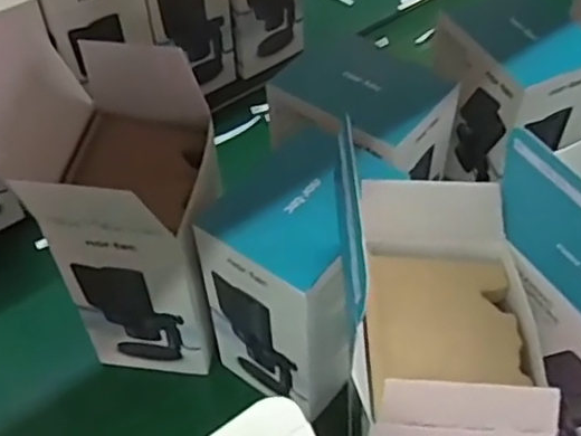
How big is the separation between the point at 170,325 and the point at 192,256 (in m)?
0.102

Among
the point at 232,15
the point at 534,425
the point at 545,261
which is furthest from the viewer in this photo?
the point at 232,15

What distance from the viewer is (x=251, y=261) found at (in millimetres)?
522

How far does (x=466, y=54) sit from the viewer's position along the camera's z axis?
0.708 meters

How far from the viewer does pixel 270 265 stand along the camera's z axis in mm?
519

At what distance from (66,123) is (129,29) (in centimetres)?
26.7

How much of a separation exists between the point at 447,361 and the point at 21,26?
415mm

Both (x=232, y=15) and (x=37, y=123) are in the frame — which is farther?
(x=232, y=15)

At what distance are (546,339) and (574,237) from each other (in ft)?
0.419

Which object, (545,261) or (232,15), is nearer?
(545,261)

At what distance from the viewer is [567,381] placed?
519mm

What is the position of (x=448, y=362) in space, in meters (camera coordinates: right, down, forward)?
(0.111, 0.102, 0.475)

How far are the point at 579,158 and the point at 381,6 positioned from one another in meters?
0.652

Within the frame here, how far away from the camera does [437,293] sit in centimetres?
50.1

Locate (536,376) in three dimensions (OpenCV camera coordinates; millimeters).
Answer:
(167, 107, 458)

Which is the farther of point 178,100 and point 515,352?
point 178,100

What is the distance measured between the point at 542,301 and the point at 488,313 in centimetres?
4.5

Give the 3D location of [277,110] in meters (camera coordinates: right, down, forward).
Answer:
(-0.013, -0.105, 0.660)

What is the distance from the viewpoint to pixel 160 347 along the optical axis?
0.678 m

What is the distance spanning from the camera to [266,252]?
0.523m

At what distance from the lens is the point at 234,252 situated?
526mm

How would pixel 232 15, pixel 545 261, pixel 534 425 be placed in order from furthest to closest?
pixel 232 15
pixel 545 261
pixel 534 425

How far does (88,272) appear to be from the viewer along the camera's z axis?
59.6 cm
